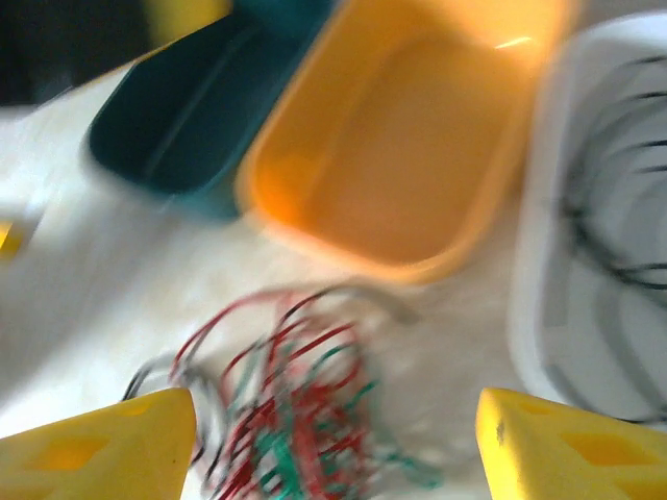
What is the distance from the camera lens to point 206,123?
0.401 m

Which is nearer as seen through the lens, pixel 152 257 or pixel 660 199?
pixel 660 199

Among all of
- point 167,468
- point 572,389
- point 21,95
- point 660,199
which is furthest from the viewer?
point 660,199

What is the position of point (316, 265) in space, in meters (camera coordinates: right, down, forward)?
(-0.013, 0.008, 0.311)

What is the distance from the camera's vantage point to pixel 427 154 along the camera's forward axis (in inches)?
12.37

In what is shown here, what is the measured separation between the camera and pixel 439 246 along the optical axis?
284 millimetres

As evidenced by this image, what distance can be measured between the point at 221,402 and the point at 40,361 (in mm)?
186

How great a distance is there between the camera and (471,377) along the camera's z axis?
0.825 feet

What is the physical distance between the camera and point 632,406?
0.725 ft

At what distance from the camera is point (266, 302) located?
1.022 ft

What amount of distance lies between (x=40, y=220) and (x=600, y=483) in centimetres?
50.7

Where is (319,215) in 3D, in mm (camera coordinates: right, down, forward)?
(-11, -31, 323)

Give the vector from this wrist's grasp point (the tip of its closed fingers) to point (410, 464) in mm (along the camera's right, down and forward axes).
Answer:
(45, 90, 150)

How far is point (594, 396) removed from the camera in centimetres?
22.8

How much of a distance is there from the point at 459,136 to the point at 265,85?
0.197 m

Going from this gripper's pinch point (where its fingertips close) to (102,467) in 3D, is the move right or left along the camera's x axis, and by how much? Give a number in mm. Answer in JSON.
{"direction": "left", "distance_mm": 35}

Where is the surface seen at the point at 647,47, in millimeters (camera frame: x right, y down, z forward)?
(191, -126, 247)

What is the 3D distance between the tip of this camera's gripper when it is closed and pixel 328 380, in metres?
0.189

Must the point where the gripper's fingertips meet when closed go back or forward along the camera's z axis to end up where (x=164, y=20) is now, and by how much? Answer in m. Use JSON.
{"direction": "forward", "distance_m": 0.028}

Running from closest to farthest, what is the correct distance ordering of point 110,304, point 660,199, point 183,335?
1. point 660,199
2. point 183,335
3. point 110,304

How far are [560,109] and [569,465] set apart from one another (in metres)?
0.225

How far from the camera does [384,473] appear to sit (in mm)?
245

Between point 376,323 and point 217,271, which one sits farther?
point 217,271

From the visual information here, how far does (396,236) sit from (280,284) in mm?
94

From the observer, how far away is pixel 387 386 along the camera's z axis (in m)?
0.264

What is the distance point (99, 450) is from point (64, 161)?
1.573 ft

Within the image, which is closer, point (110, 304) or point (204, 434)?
point (204, 434)
